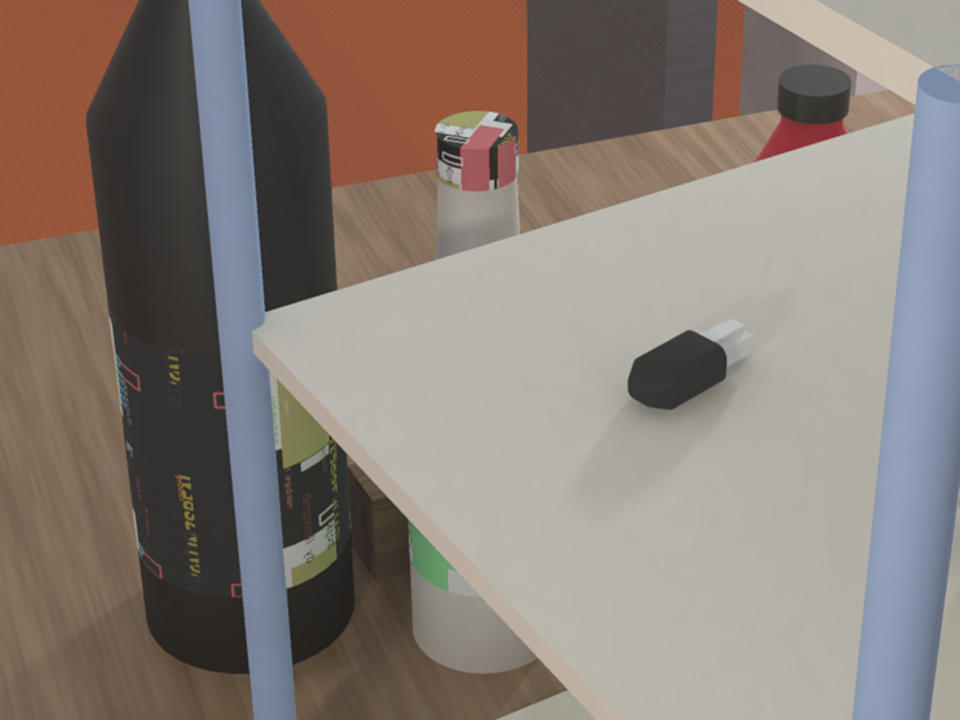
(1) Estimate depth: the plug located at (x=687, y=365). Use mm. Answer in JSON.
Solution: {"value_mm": 667}
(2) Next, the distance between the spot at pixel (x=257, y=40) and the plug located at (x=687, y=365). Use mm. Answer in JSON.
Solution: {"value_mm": 218}
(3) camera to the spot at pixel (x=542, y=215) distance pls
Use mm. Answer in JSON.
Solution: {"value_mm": 1224}
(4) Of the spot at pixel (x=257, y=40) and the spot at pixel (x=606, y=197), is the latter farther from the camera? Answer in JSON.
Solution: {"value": true}
